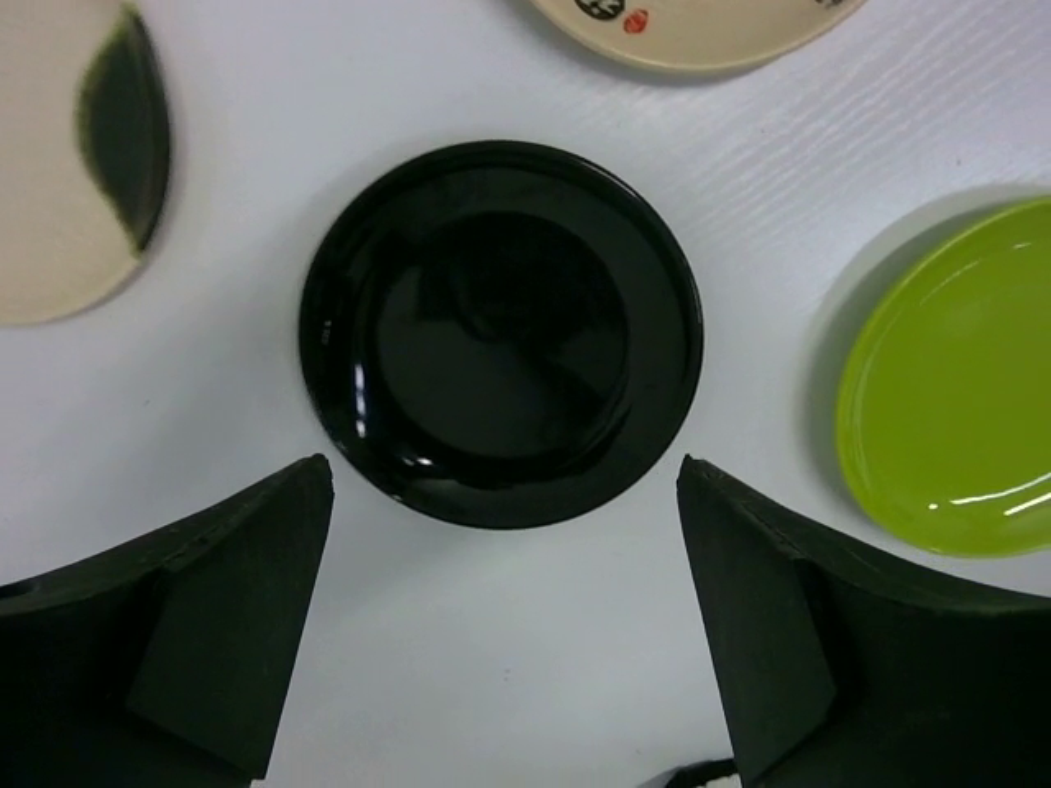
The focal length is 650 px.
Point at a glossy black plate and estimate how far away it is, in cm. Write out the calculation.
Position in the image: (501, 335)
Edges: (301, 334), (702, 334)
Size in pixels = 702 - 301 = 401 px
Real size ≈ 14.7 cm
Depth = focal length * real size / size in pixels = 650 * 14.7 / 401 = 23.8 cm
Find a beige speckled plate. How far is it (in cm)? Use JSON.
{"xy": [687, 36], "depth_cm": 20.7}
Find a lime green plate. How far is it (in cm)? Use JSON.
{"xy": [943, 417], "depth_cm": 26.2}
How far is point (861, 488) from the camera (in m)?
0.265
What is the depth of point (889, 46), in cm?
21.7
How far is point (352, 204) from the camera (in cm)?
21.9
